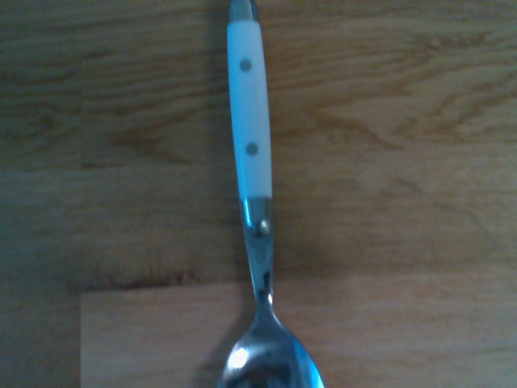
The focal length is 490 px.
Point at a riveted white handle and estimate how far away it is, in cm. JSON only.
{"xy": [246, 68], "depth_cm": 20.4}
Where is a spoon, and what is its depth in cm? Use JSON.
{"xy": [268, 359], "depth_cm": 18.7}
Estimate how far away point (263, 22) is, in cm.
22.2
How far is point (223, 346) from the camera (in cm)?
20.0
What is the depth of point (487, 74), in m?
0.215
